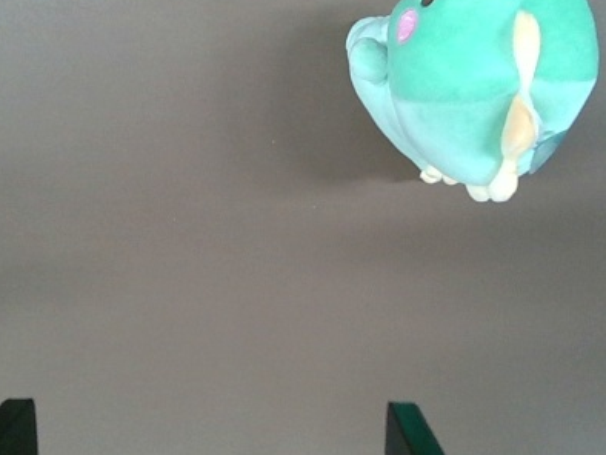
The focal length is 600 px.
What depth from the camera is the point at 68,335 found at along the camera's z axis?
518 millimetres

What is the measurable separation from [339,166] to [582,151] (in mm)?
189

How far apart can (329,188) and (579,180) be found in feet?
0.645

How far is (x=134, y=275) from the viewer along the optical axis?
19.73 inches

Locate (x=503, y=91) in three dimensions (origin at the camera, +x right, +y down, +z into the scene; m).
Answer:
(0.093, -0.064, 0.284)

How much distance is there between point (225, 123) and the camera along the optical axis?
0.462 metres

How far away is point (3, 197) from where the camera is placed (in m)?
0.476

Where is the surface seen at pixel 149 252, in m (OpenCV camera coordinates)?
(-0.129, 0.021, 0.495)

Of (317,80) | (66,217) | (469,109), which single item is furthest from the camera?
(66,217)

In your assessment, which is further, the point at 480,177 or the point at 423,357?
the point at 423,357

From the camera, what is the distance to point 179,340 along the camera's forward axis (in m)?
0.522

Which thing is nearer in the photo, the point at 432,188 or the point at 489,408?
the point at 432,188

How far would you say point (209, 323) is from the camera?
0.517 metres

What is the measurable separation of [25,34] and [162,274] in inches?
8.68

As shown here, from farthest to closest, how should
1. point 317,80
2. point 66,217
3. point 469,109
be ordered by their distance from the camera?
point 66,217
point 317,80
point 469,109

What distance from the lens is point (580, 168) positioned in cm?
48.3

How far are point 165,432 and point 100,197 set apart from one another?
9.10 inches

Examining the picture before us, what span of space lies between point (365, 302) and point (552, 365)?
175 mm

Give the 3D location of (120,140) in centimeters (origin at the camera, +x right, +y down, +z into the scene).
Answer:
(-14.6, -6.9, 46.4)

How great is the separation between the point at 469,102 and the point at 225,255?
266 millimetres

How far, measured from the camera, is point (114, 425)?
0.549m

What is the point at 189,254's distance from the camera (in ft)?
1.628

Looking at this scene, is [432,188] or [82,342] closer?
[432,188]
